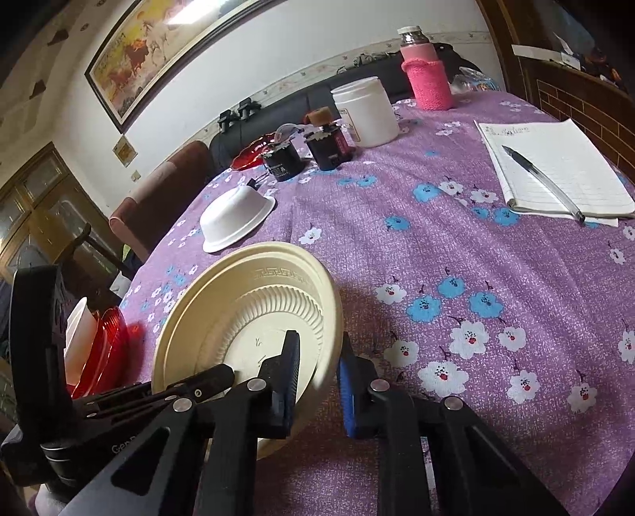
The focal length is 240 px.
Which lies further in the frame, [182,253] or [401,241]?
[182,253]

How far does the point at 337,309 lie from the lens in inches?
4.42

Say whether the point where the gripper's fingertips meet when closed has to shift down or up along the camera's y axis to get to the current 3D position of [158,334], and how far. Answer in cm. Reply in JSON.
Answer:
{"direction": "down", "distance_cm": 4.2}

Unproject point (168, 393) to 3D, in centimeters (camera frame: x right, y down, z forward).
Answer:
(-8.5, 6.9, 11.1)

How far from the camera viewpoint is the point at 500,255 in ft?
0.430

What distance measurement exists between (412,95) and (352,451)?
1.481 metres

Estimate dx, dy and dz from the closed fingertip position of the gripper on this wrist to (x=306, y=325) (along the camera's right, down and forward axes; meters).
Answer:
(-0.006, -0.003, 0.029)

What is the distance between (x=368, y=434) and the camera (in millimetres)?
65

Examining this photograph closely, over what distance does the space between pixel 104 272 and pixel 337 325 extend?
138.98 inches

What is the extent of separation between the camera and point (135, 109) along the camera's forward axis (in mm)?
1349

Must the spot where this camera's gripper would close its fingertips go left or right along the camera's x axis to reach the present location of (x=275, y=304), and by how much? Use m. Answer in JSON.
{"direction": "left", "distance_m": 0.030}

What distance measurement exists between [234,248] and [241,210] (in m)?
0.051

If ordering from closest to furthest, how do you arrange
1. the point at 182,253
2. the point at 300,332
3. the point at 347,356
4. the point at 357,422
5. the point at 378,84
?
the point at 357,422
the point at 347,356
the point at 300,332
the point at 378,84
the point at 182,253

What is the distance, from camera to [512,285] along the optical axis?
0.117 metres

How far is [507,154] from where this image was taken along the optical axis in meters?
0.181

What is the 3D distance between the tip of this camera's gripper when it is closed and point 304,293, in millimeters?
42

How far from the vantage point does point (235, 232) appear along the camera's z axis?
0.307 meters

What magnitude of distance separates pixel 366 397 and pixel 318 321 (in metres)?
0.081

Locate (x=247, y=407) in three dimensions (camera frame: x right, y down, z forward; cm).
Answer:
(-2.1, 4.2, 6.7)

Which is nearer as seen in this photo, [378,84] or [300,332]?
[300,332]

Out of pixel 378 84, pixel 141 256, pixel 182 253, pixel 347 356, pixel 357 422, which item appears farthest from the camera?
pixel 141 256

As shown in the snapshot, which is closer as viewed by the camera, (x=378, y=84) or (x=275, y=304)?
(x=275, y=304)

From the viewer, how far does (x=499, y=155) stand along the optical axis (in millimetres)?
185

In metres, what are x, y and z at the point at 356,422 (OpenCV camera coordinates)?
(0.013, 0.046, 0.065)

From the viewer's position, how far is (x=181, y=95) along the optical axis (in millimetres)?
1311

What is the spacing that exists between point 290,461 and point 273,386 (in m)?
0.079
